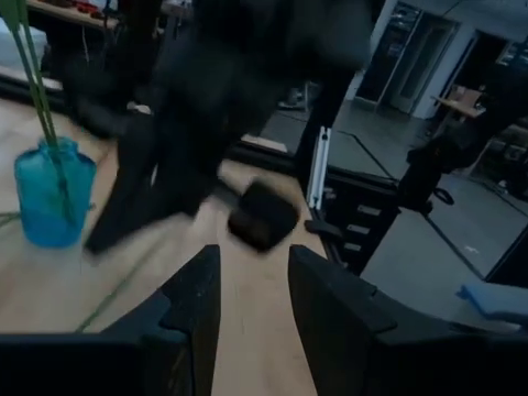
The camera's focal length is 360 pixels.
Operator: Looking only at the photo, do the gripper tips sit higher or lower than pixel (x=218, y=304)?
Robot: higher
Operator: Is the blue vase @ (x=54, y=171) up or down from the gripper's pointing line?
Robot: down
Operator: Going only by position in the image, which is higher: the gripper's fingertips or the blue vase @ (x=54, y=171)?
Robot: the blue vase @ (x=54, y=171)
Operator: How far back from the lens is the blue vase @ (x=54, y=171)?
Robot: approx. 31.8 centimetres
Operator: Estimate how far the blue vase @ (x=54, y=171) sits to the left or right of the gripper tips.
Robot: 16.4 centimetres left
